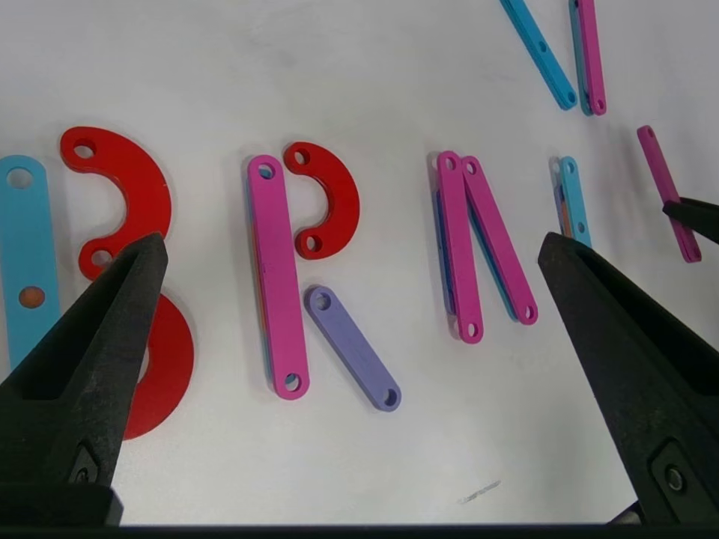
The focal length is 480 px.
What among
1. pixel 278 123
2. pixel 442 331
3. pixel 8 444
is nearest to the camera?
pixel 8 444

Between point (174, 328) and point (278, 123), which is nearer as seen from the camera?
point (174, 328)

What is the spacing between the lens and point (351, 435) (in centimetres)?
27.9

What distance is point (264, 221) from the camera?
25.4 centimetres

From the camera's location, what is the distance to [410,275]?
0.319 meters

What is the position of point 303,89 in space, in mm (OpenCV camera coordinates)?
(-34, -110, 291)

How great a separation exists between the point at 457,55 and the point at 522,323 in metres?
0.209

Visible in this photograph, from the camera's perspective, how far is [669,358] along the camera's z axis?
9.0 cm

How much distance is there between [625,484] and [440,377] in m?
0.216

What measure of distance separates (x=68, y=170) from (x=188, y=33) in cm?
10.2

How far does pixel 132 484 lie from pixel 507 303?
0.272 m

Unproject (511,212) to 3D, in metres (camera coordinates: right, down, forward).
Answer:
(0.116, -0.044, 0.383)

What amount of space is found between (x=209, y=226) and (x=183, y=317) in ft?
0.162

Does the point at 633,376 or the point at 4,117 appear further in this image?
the point at 4,117

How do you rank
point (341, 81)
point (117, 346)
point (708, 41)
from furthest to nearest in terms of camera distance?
1. point (708, 41)
2. point (341, 81)
3. point (117, 346)

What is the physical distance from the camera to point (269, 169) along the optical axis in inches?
10.37

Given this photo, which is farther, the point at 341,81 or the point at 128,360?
the point at 341,81

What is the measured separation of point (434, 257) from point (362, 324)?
76 mm

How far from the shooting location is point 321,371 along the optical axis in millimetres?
273

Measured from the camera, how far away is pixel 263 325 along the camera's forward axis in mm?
257

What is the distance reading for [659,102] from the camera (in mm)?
537

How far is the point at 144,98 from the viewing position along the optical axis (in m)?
0.236

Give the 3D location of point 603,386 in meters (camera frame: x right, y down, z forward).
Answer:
(0.048, 0.023, 0.100)
